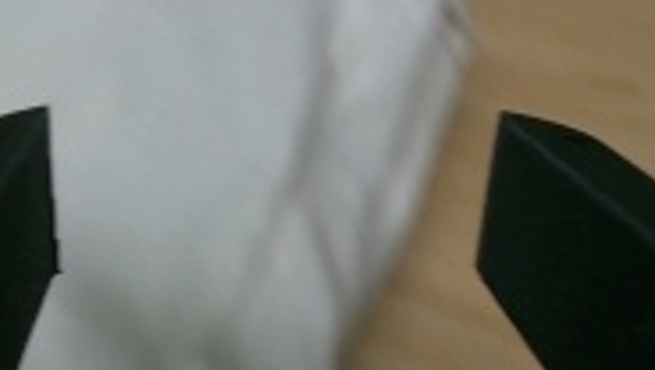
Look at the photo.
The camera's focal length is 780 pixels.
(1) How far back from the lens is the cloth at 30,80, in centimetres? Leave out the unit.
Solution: 16.9
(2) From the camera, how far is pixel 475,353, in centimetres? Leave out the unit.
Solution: 16.8
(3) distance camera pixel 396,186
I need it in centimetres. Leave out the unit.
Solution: 17.6
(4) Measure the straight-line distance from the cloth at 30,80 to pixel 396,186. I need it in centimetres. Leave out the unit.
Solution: 8.7
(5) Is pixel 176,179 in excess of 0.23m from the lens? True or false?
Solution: false
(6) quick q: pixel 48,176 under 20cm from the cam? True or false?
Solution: true
